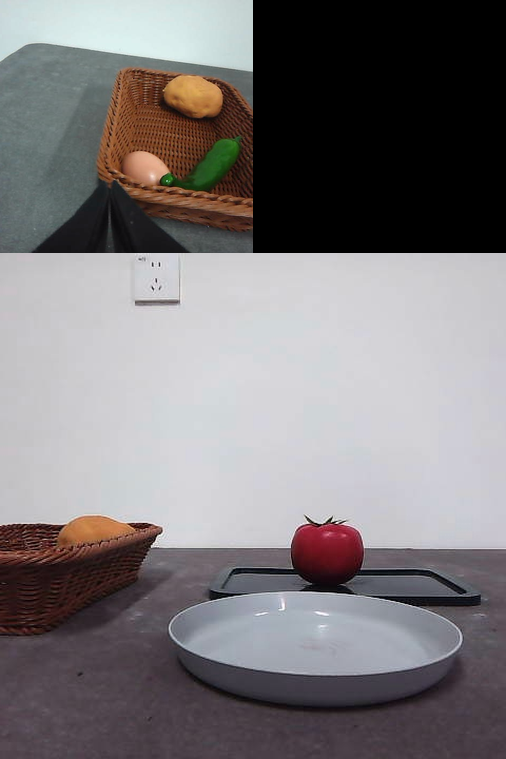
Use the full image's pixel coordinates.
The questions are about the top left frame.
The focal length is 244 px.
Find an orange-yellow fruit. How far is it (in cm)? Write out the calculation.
Location: (193, 96)
Endpoints: (168, 82), (220, 111)
Size in the image = sqrt((220 - 168)**2 + (111 - 82)**2) = 60 px
True size ~ 9.2 cm
Distance from the camera = focal length * true size / size in the image = 244 * 9.2 / 60 = 37.4 cm
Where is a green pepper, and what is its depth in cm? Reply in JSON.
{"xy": [210, 166], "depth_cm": 26.6}
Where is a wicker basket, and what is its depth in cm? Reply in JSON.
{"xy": [132, 113], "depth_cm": 38.7}
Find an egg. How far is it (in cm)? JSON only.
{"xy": [144, 167], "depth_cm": 24.1}
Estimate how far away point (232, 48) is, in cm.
67.7
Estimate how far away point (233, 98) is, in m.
0.379
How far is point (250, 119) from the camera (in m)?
0.324
